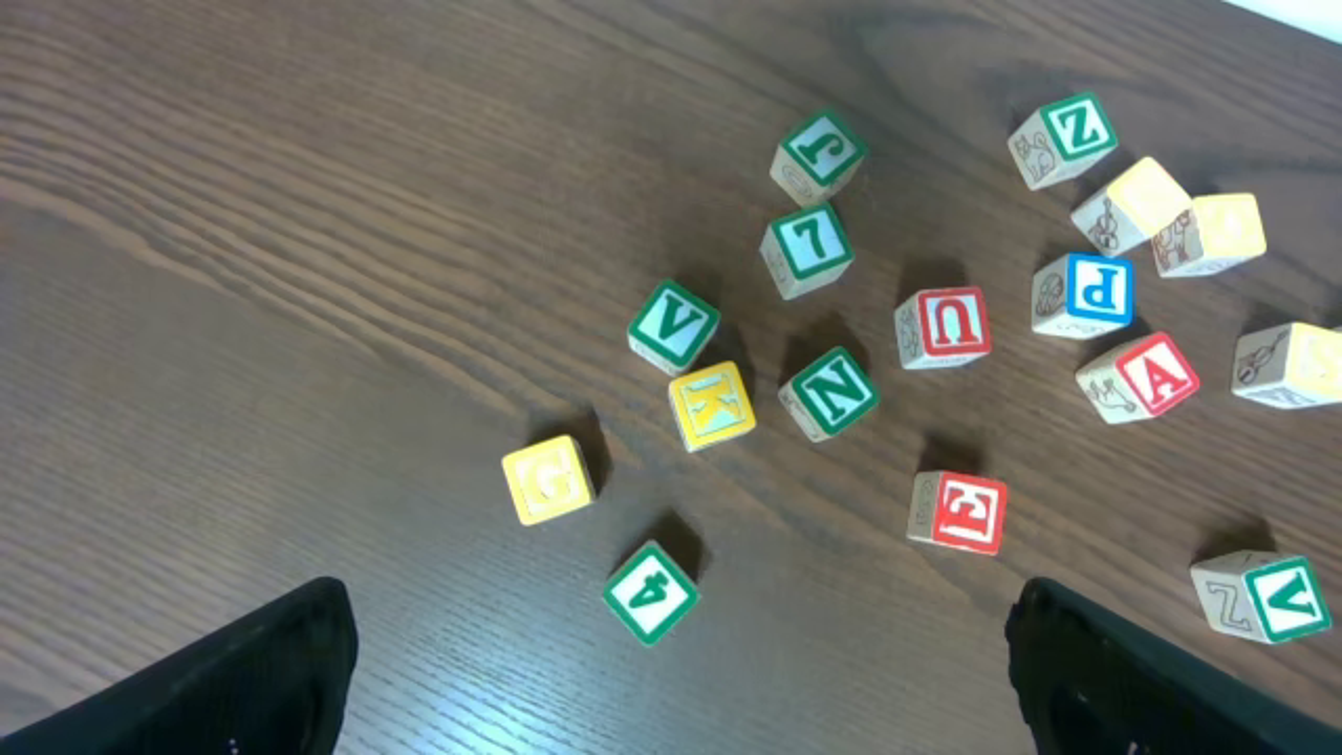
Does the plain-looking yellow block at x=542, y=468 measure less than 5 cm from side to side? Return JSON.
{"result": true}

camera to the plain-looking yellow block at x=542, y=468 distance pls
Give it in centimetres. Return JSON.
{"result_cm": 28.2}

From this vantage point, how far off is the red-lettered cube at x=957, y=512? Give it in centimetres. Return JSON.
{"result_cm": 28.3}

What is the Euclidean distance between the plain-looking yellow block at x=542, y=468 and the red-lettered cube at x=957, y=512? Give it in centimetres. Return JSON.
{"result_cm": 17.3}

